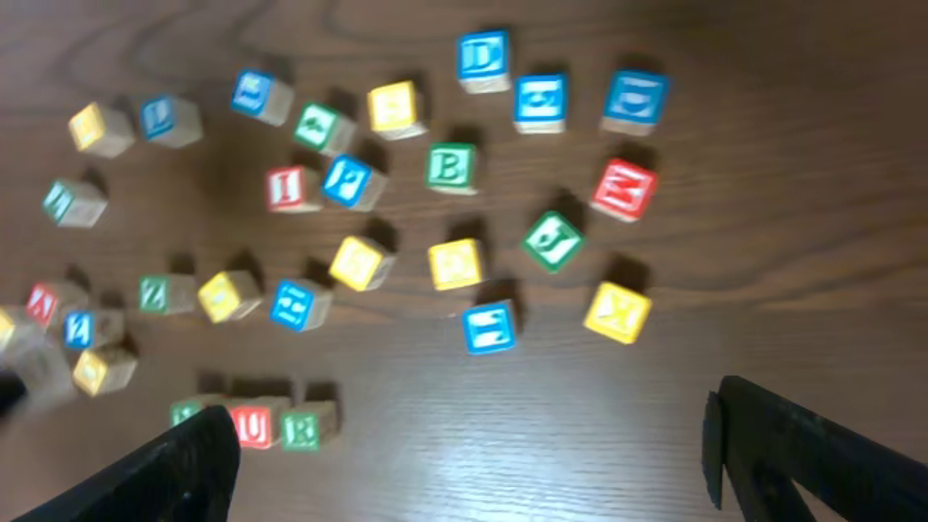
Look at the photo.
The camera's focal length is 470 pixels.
In camera directions, the yellow-faced cube seen at column 456, row 267 must be moved to the block seen at column 619, row 306 by 10.1 cm to the right, 2.4 cm down and 2.7 cm back.
From the camera's view, the hand is located, with respect to the blue cube seen at column 487, row 319, on the left.
